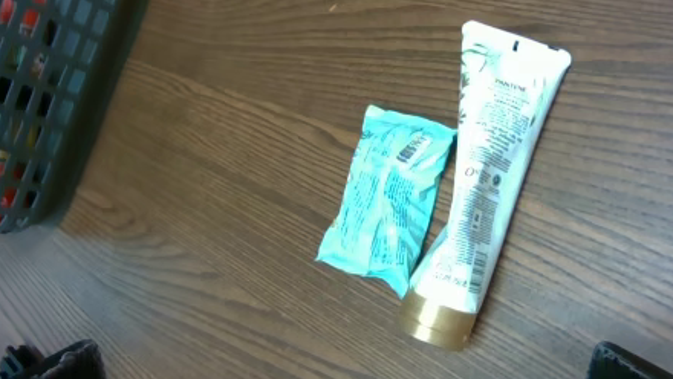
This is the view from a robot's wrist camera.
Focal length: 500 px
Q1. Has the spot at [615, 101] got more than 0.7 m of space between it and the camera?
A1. no

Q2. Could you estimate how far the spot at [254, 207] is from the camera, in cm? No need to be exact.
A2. About 45 cm from the camera.

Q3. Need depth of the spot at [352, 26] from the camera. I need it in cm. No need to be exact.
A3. Approximately 44 cm.

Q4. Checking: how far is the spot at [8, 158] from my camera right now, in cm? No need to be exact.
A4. The camera is 52 cm from the spot at [8, 158].

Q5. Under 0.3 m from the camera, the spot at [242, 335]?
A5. no

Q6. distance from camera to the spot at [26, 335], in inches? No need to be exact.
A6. It's about 23 in away.

